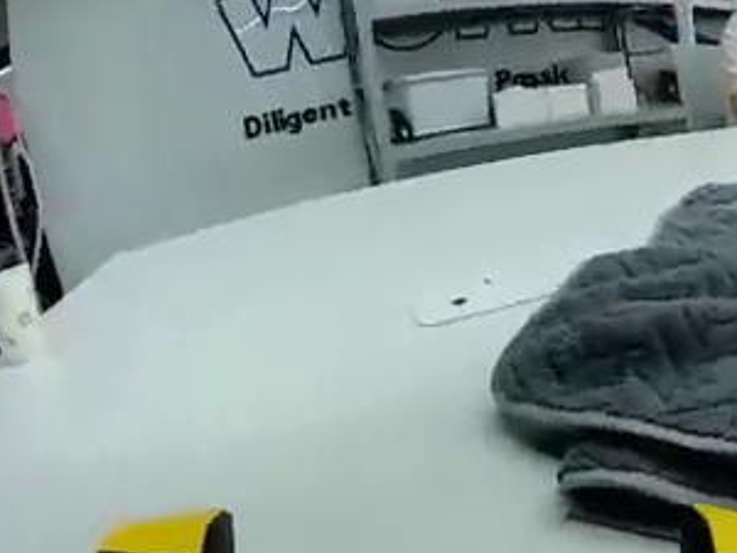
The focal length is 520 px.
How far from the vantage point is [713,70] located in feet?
4.159

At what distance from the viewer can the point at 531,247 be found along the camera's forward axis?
0.425 meters

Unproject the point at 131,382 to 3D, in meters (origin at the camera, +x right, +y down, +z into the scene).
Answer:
(-0.173, 0.073, 0.343)

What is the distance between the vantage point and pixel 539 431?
0.660ft

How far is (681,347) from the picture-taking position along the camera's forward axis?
0.574 ft

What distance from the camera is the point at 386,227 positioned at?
60.2cm

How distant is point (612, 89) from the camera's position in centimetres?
225.2

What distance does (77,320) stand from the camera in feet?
1.742

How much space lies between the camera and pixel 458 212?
0.603m

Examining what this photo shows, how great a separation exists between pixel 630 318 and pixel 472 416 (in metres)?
0.082

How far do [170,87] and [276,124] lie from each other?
56.9 centimetres

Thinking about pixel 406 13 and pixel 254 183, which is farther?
pixel 254 183

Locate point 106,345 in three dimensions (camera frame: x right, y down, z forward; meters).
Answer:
(-0.241, 0.060, 0.430)

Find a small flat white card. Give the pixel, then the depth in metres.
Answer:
[475, 298], 0.348 metres

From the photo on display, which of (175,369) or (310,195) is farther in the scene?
(310,195)

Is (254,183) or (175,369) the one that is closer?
(175,369)

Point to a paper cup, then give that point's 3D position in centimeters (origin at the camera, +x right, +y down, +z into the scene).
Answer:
(13,310), at (-35.9, 3.1, 43.1)

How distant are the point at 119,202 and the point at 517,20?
222.7 centimetres

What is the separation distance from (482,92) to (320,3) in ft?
3.053
